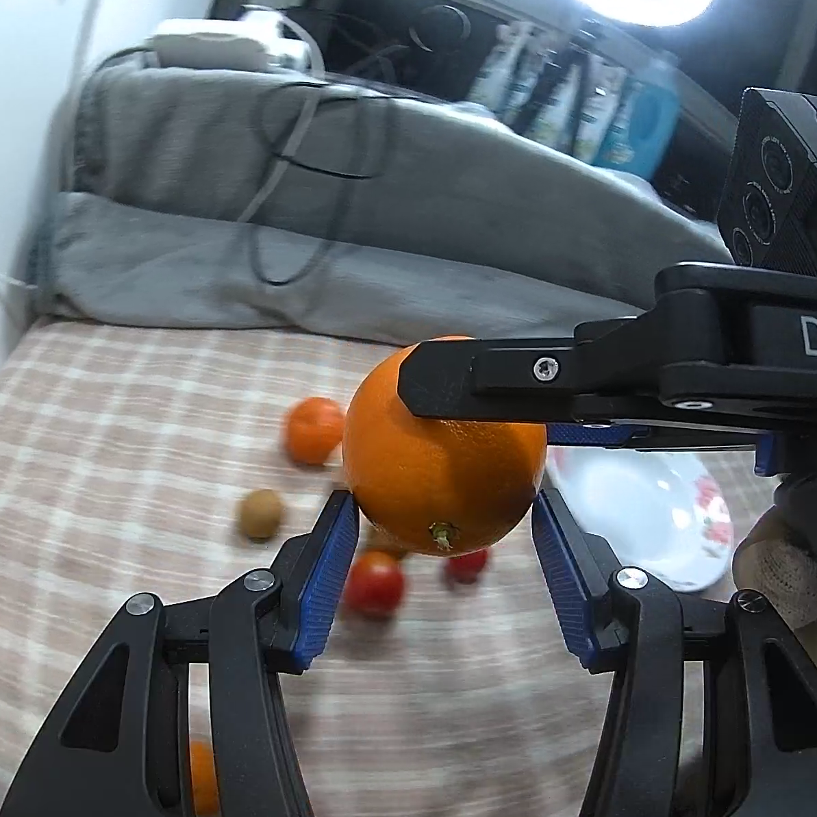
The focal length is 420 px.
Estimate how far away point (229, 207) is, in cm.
30.2
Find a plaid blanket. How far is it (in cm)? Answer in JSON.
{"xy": [98, 473], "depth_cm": 17.7}
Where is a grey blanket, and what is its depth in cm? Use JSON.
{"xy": [471, 229], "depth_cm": 36.5}
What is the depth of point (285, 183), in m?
0.302
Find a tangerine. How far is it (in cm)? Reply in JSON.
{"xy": [315, 420], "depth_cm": 23.5}
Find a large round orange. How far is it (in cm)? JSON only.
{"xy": [444, 485], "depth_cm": 10.4}
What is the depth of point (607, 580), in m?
0.078
